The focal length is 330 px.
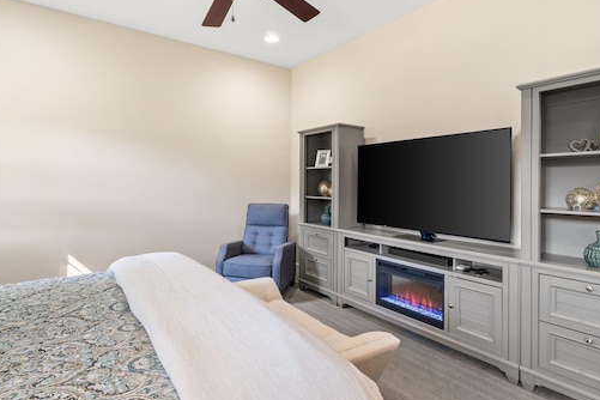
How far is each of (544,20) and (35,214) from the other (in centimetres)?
463

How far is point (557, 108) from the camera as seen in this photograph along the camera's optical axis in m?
2.33

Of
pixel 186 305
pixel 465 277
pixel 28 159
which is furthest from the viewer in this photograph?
pixel 28 159

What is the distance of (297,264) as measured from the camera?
4263 mm

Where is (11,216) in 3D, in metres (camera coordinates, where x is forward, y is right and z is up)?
(2.99, -2.69, -0.15)

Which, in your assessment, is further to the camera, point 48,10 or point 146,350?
point 48,10

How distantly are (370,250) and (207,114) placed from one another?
8.39 ft

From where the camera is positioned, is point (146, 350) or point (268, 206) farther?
point (268, 206)

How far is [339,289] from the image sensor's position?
11.6 ft

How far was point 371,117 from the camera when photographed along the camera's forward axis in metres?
3.72

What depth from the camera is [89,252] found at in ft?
11.1

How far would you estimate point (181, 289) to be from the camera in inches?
63.2

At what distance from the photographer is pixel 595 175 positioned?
2.20 metres

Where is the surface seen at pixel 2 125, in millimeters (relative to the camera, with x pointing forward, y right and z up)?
(2909, -2731, 690)

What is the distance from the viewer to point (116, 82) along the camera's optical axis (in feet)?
11.3

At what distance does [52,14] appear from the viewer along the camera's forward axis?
3.07m

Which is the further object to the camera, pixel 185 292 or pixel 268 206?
pixel 268 206

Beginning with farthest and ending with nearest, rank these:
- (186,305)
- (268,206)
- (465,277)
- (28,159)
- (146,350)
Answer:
(268,206), (28,159), (465,277), (186,305), (146,350)

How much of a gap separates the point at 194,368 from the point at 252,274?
2.55 meters

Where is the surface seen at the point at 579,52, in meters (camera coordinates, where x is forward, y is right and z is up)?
(2.30, 1.92, 1.03)

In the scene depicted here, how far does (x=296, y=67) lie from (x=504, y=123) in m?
2.96

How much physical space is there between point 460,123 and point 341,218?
1464mm

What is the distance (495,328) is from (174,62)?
13.2 feet
